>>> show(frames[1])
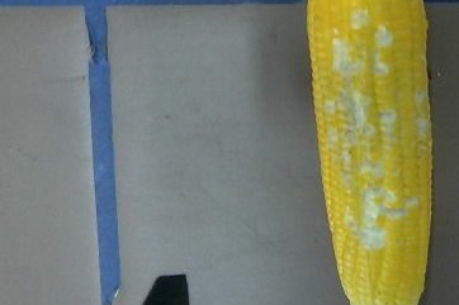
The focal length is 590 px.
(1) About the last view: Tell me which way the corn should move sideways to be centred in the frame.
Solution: left
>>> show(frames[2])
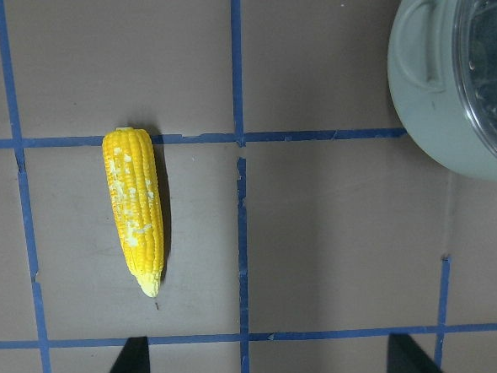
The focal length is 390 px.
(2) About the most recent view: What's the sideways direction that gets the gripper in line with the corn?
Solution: left
